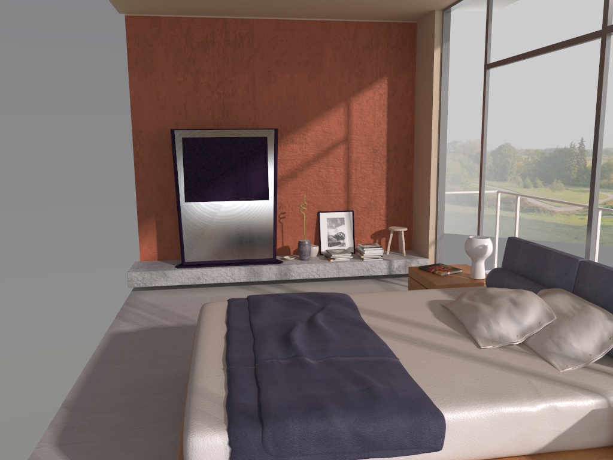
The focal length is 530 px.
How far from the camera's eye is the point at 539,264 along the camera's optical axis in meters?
3.63

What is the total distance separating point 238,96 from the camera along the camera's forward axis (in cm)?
640

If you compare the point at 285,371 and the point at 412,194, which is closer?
the point at 285,371

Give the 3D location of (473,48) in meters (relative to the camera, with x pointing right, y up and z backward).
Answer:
(6.87, 7.47, -21.89)

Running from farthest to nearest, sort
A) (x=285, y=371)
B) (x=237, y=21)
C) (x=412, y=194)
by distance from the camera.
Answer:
(x=412, y=194)
(x=237, y=21)
(x=285, y=371)

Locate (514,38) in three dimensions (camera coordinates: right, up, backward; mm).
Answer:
(8245, 7604, -21041)

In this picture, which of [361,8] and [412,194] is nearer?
[361,8]

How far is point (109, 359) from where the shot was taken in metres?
4.23

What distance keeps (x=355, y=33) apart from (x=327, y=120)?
110cm

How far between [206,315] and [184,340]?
1.25 m

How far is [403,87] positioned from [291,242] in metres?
2.42

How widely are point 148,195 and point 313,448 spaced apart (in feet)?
16.1

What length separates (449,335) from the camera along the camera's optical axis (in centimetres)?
309

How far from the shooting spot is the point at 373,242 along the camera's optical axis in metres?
6.96

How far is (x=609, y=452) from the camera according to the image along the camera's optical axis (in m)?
2.36

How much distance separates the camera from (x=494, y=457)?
2.30 metres

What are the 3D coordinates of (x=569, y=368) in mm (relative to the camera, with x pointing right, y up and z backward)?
(1284, -678, -2597)

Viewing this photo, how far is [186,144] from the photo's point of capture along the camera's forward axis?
6.00 meters

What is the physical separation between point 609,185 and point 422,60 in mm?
16962

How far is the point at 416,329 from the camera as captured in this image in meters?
3.19

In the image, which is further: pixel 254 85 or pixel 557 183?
pixel 557 183

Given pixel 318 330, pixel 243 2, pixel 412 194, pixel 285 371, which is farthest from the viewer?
pixel 412 194

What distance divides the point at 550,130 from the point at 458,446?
835 inches
